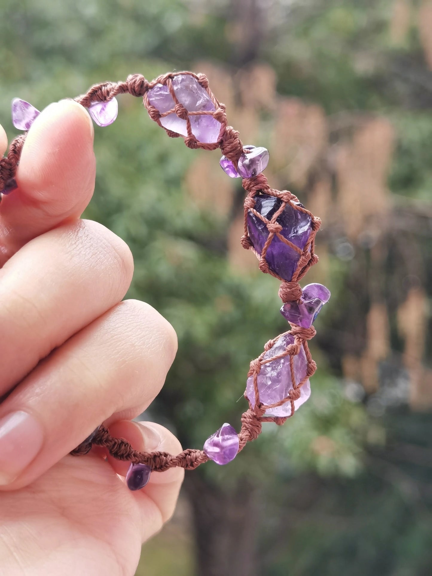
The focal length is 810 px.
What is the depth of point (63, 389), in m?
0.169
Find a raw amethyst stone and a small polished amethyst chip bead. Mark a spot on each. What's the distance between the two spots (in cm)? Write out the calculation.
Raw amethyst stone: pixel (289, 231), depth: about 17.0 cm
Small polished amethyst chip bead: pixel (306, 305), depth: about 17.6 cm
Difference across the image: about 1.6 cm
Depth difference = 17.6 - 17.0 = 0.6 cm
Total distance = sqrt(difference across the image^2 + depth difference^2) = sqrt(1.6^2 + 0.6^2) = 1.7 cm
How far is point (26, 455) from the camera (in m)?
0.163
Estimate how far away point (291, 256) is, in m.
0.170
